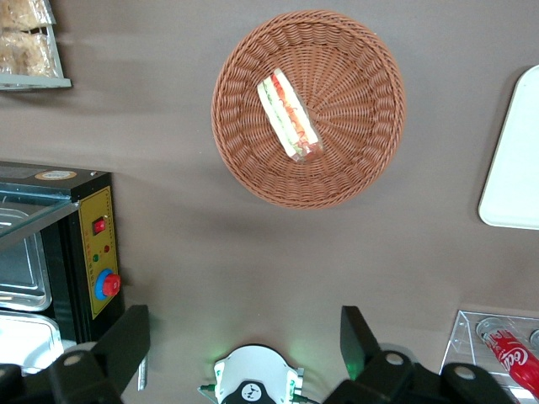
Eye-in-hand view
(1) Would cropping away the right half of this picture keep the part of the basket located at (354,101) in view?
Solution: no
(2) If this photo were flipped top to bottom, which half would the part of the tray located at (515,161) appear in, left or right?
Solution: right
